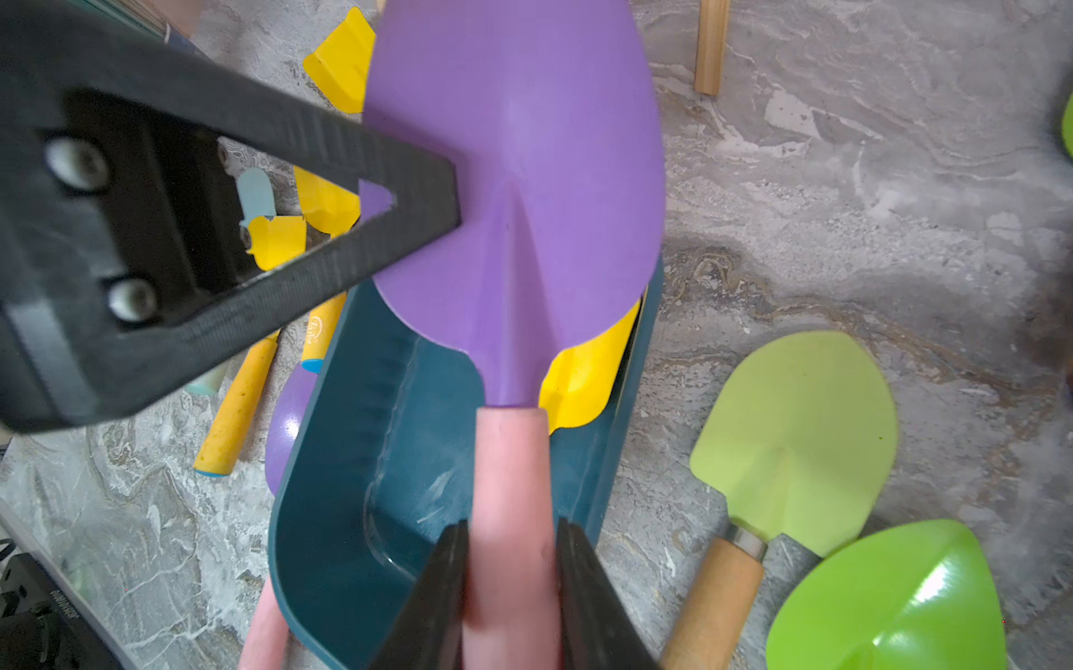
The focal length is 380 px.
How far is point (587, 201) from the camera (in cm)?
8.7
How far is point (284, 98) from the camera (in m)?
0.071
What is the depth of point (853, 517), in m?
0.169
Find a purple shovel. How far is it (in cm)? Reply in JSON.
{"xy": [512, 85], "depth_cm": 8.4}
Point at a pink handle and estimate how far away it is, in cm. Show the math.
Location: (512, 584)
Opposite edges: (469, 538), (554, 538)
Span in the image = 554 − 469 = 85 px
Physical span ≈ 1.8 cm
Depth = focal length × physical span ÷ span in the image = 380 × 1.8 ÷ 85 = 8.0 cm
